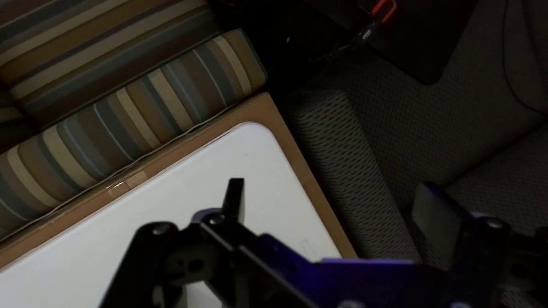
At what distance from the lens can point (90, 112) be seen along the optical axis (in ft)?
1.88

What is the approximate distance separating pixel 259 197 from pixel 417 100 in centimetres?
59.7

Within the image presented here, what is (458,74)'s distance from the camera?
0.94 metres

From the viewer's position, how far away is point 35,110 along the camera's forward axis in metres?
0.70

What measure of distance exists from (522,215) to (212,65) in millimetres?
912

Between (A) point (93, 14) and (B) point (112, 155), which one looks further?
(A) point (93, 14)

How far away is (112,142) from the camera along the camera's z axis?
57.6cm

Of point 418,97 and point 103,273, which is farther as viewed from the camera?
point 418,97

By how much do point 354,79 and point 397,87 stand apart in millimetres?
135

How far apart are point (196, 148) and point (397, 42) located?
0.41 m

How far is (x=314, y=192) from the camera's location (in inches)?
25.65

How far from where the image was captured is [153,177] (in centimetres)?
55.8

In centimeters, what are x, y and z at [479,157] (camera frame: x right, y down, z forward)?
(66.1, 0.5, 100.9)

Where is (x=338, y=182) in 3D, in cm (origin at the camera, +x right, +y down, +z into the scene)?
(14.2, 6.0, 69.7)

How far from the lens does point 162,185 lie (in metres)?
0.56

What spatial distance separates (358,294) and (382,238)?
29.11 inches

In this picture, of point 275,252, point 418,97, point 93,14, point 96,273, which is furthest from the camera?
point 418,97

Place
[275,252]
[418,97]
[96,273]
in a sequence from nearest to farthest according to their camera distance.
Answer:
[275,252] < [96,273] < [418,97]

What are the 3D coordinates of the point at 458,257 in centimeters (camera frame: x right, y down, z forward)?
(5.3, 2.9, 9.0)

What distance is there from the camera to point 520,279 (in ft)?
0.38

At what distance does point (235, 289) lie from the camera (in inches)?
3.96

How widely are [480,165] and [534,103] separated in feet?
0.89

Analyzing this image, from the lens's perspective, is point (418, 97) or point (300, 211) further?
point (418, 97)
